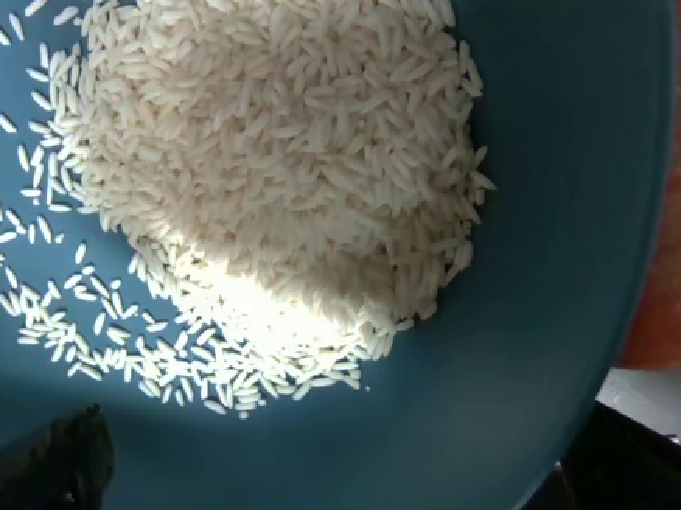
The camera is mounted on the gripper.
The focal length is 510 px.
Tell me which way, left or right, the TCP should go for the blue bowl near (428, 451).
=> right
